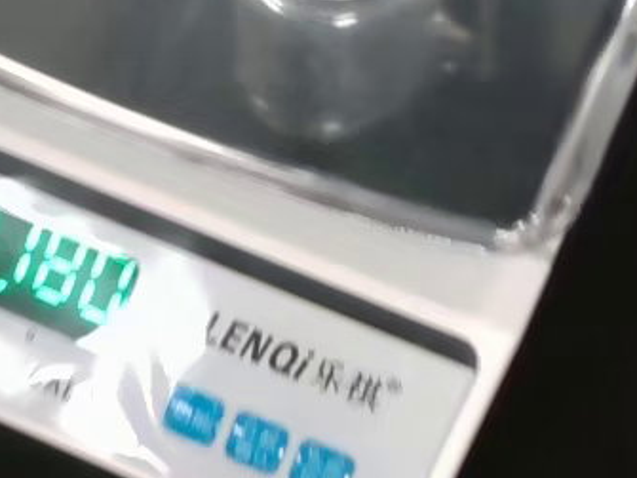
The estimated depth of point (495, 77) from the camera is 238 millimeters.
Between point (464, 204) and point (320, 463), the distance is 71 millimeters.
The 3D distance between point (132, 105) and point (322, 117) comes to 39 millimeters.
